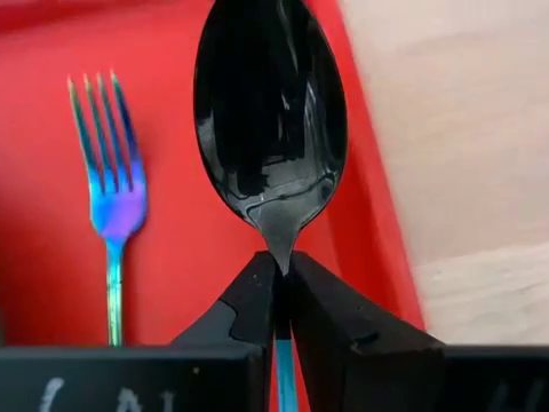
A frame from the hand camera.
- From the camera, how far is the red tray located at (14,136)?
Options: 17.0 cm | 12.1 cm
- 17.0 cm
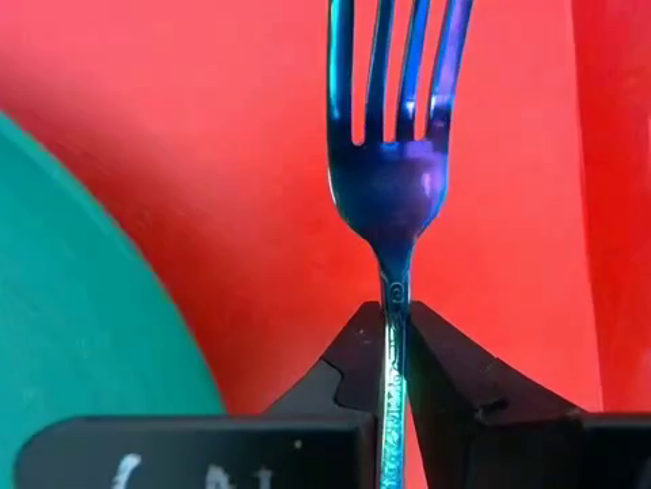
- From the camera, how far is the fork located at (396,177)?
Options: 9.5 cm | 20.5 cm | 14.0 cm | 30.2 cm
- 9.5 cm
